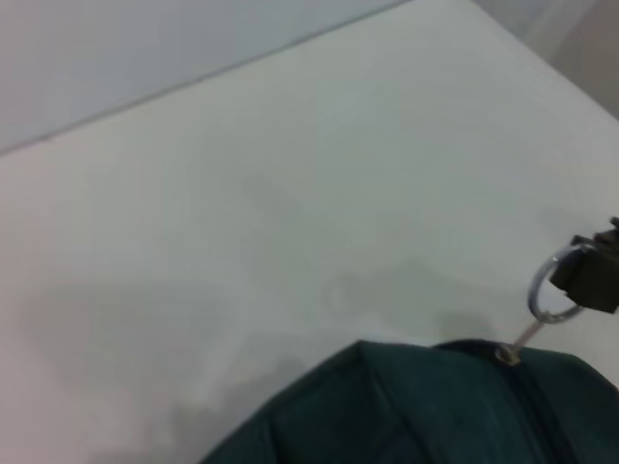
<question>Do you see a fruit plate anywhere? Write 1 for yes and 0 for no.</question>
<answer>0</answer>
<question>Does the blue bag at pixel x=444, y=455 lie beyond 10 centimetres of the camera? Write 1 for yes and 0 for no.</question>
<answer>1</answer>
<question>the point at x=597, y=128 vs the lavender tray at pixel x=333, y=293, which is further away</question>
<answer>Not found.</answer>
<question>Please verify whether the lens is less than 100 centimetres from the point at x=368, y=124. Write 1 for yes and 0 for no.</question>
<answer>1</answer>
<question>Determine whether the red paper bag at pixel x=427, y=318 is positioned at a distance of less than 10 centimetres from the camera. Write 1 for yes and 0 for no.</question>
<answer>Not in this picture.</answer>
<question>Give me the depth of the point at x=31, y=427. No need to be exact.</question>
<answer>37 centimetres.</answer>
